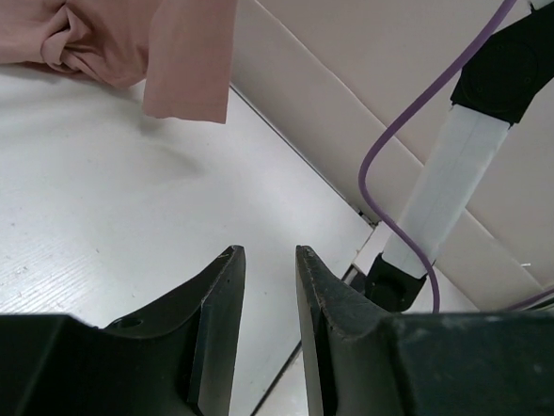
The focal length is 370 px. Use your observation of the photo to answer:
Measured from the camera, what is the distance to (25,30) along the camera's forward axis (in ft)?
1.63

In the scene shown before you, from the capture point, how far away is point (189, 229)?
0.48 metres

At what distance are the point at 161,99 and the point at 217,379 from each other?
0.46m

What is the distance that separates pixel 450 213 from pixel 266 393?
280 mm

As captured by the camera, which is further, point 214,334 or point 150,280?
point 150,280

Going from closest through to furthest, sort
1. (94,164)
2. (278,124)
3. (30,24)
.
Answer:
1. (94,164)
2. (30,24)
3. (278,124)

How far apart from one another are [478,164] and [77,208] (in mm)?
429

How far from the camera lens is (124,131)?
528 millimetres

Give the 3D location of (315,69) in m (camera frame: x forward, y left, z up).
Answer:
(0.717, -0.075, 0.270)

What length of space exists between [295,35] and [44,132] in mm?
476

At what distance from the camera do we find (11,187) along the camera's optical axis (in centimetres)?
39.2

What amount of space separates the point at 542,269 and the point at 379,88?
44.2 centimetres

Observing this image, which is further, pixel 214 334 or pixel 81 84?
pixel 81 84

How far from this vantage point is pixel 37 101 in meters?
0.48

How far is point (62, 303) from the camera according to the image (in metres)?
0.35

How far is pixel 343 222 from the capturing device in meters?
0.68

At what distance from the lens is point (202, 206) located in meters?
0.52

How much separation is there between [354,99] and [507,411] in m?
0.72

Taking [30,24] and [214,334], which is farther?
[30,24]

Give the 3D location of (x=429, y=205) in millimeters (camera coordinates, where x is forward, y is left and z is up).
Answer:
(388, -162, 2)

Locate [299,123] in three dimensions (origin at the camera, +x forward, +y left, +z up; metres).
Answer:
(0.779, -0.048, 0.178)

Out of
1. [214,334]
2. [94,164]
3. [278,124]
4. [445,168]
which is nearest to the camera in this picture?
[214,334]

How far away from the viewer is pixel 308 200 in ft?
2.19
